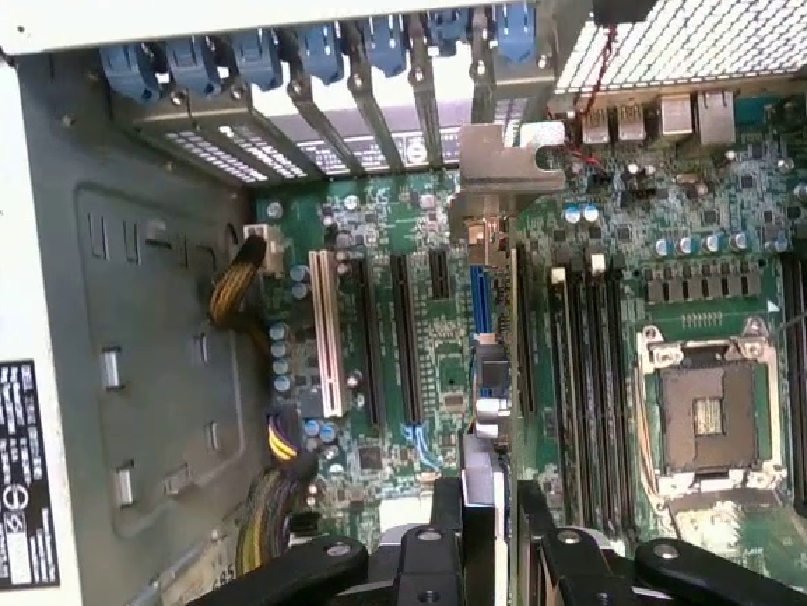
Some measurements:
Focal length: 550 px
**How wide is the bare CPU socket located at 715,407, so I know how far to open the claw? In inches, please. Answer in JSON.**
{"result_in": 1.9}

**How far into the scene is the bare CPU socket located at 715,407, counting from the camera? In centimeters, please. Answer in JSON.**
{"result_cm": 29.1}

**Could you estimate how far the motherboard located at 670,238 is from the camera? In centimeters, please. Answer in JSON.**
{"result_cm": 28.8}

